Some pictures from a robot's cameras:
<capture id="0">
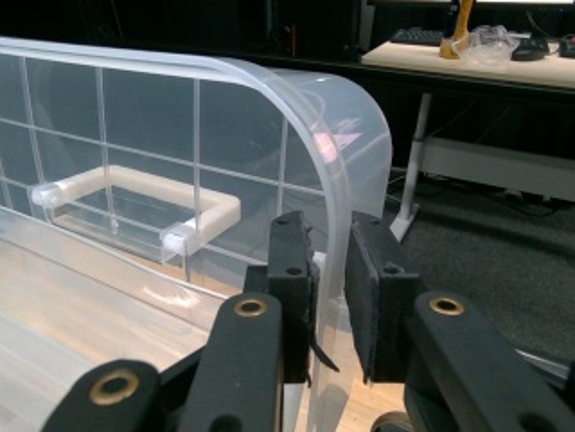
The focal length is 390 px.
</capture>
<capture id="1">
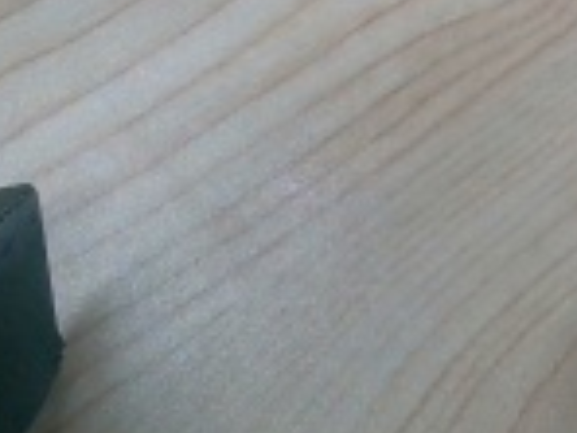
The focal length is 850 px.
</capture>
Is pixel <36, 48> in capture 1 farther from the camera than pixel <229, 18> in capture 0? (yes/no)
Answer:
No
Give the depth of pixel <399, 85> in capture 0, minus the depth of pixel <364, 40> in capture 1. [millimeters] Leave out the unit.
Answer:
744
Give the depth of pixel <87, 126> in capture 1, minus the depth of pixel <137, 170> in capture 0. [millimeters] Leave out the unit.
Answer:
-125
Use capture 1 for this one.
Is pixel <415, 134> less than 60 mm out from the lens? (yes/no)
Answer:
No
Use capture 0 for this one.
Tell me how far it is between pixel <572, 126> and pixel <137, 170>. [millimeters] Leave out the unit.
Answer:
1672
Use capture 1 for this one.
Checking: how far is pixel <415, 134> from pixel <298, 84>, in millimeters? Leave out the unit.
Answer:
18
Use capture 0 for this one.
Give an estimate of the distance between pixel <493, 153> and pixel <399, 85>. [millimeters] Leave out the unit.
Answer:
680
